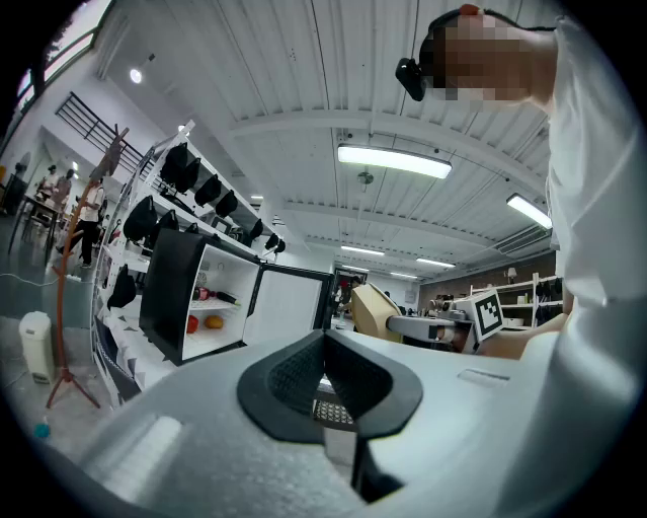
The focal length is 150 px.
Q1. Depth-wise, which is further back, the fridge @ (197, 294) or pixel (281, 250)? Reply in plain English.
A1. Of the fridge @ (197, 294) and pixel (281, 250), the one sitting further away is pixel (281, 250).

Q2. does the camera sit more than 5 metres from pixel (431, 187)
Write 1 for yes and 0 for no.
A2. 0

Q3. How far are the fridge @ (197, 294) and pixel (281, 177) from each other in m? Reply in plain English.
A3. The fridge @ (197, 294) and pixel (281, 177) sit about 2.59 metres from each other.

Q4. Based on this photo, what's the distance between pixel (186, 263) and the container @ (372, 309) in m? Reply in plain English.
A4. The distance separating pixel (186, 263) and the container @ (372, 309) is roughly 0.58 metres.

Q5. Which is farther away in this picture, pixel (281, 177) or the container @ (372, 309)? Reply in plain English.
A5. Comparing the container @ (372, 309) and pixel (281, 177), the more distant object is pixel (281, 177).

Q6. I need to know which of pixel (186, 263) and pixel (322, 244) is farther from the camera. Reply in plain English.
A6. Depth comparison of pixel (186, 263) and pixel (322, 244): the farther is pixel (322, 244).

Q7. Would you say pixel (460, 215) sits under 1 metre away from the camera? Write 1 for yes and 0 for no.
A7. 0

